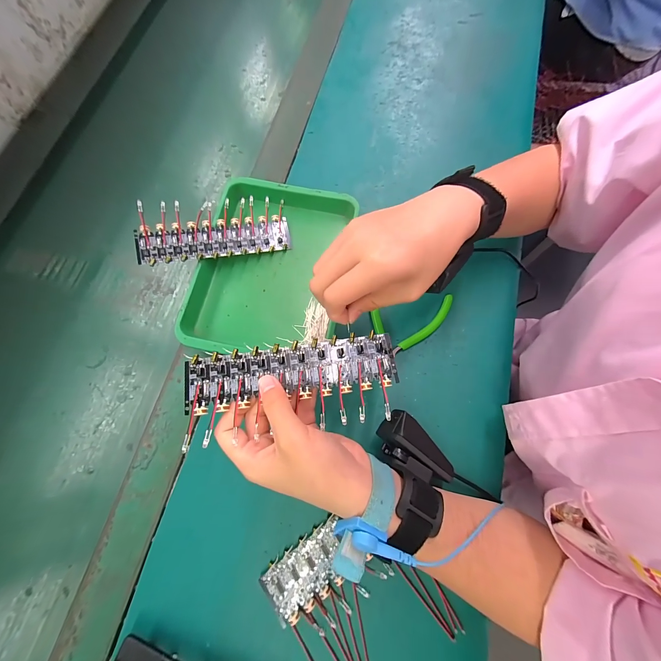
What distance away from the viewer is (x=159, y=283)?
14.07 inches

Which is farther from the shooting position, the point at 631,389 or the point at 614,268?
the point at 614,268

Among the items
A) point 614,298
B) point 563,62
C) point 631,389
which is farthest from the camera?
point 563,62

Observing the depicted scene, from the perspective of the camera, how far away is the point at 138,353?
33.2 centimetres

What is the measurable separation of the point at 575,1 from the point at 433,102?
1.931ft

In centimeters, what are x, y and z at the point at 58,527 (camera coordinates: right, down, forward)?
(-61.1, 44.2, 65.4)

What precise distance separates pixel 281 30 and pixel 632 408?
0.850 m

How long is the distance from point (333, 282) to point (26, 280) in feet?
1.410

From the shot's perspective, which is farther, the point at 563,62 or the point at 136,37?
the point at 563,62

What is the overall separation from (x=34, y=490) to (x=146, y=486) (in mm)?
669

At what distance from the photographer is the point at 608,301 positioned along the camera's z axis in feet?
0.645

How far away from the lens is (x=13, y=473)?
66.1 centimetres

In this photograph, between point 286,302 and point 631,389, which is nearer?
point 631,389

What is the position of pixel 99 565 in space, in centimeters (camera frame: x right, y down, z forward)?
(-21.0, 21.4, 26.5)

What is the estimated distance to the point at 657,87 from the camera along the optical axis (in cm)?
20.4

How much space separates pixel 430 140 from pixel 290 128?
0.641 feet

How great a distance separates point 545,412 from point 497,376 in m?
0.098

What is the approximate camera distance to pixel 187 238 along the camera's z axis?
0.322 m

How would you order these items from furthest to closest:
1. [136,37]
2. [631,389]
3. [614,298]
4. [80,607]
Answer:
[136,37] > [80,607] > [614,298] > [631,389]

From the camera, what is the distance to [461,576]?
0.668 feet

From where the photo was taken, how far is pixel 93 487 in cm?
74.5

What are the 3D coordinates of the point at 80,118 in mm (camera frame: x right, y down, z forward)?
(-369, -313, 430)

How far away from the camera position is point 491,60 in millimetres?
446
